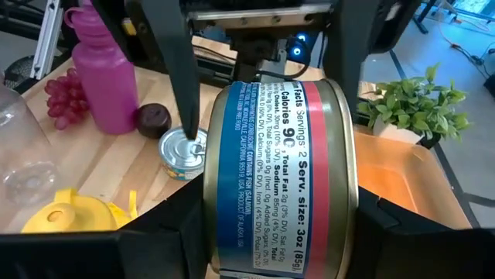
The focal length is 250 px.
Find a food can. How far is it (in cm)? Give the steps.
Position in the image: (281, 191)
Edges: (204, 179), (356, 179)
Apparent size = 356 - 204 = 152 px
True size ≈ 4.4 cm
Depth = focal length * true size / apparent size = 250 * 4.4 / 152 = 7.2 cm
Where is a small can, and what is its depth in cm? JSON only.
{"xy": [181, 150], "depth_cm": 37.3}
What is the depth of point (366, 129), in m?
0.521
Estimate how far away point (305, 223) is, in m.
0.071
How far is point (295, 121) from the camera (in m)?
0.077
